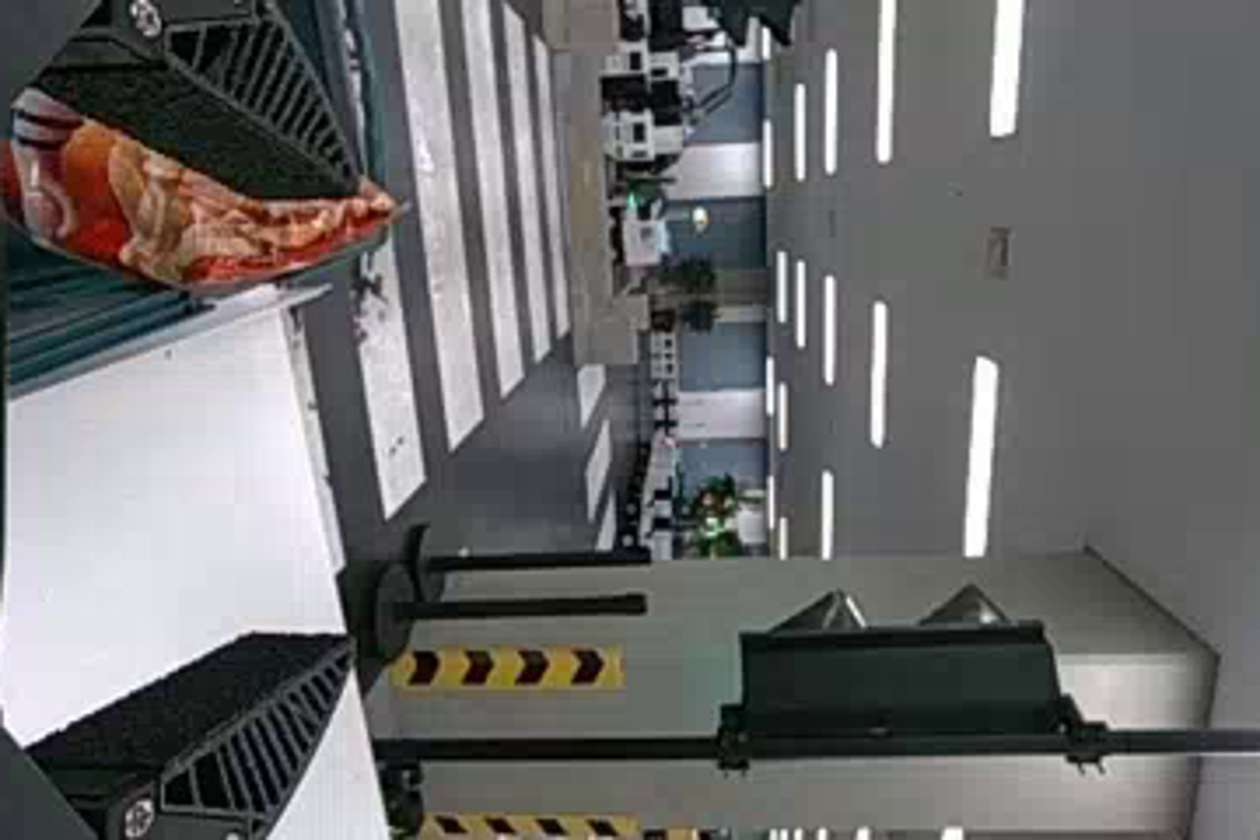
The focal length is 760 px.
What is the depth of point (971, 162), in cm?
431.6
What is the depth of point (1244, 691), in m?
2.27
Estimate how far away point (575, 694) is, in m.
2.61
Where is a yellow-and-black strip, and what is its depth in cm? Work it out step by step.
Position in the image: (453, 670)
Edge pixels: (393, 670), (621, 670)
Size in pixels = 621 - 393 = 228 px
Real size: about 78.2 cm
Distance = focal length * real size / size in pixels = 760 * 78.2 / 228 = 260.7 cm
